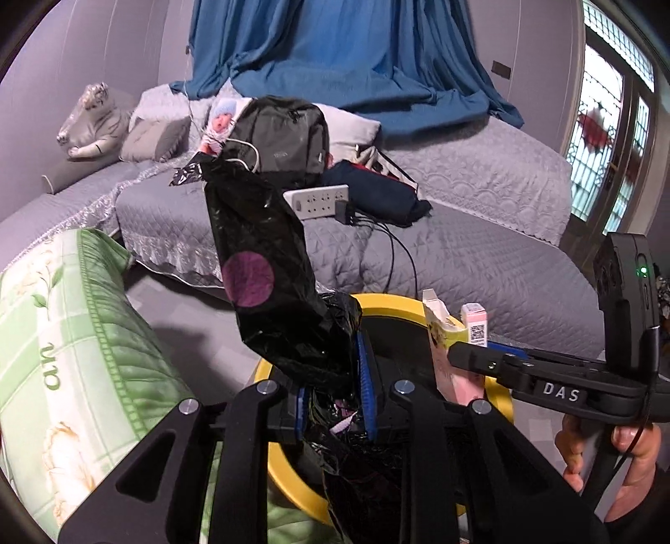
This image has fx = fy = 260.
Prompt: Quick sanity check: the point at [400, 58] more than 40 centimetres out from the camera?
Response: Yes

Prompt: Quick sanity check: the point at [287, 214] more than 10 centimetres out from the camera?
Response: No

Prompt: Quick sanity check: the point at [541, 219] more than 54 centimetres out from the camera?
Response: Yes

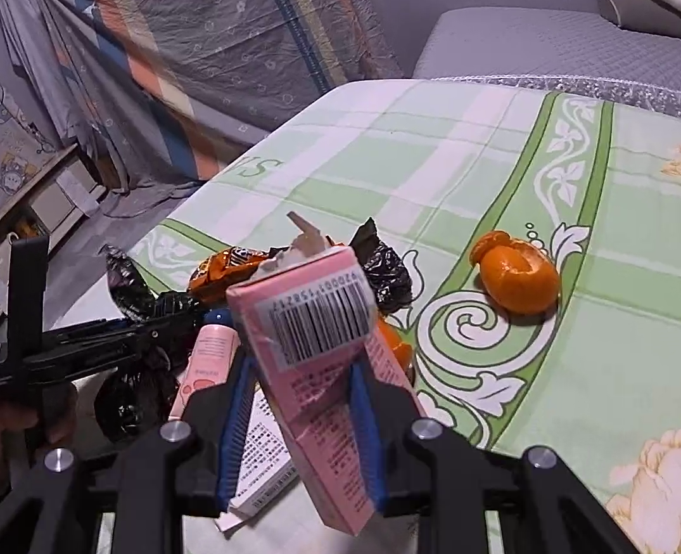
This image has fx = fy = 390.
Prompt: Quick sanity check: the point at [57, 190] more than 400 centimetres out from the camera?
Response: No

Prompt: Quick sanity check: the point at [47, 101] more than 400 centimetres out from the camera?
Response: No

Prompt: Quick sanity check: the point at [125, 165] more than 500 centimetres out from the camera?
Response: No

